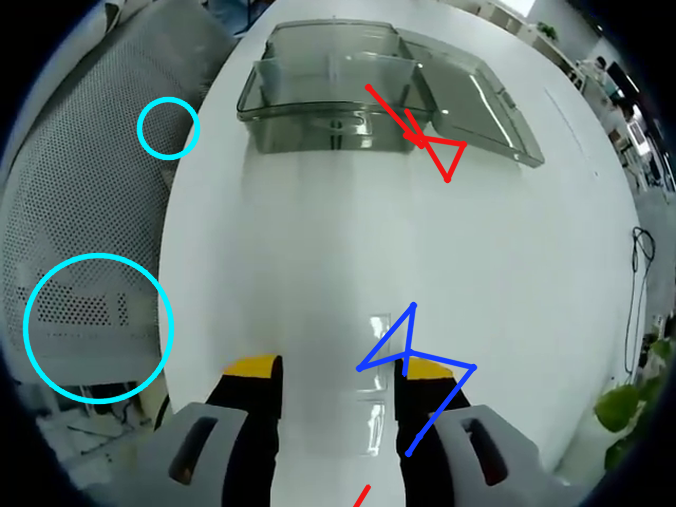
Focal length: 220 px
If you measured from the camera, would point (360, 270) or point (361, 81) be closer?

Point (360, 270).

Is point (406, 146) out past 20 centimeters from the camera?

No.

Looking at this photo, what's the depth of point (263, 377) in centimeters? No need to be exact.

8 centimeters.

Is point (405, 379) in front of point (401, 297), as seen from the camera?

Yes.

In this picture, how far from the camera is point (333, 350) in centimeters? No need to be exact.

12 centimeters.

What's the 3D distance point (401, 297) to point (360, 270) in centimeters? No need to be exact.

3 centimeters.

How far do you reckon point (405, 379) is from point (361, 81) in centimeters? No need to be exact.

23 centimeters.

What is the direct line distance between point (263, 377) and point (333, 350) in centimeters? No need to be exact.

5 centimeters.

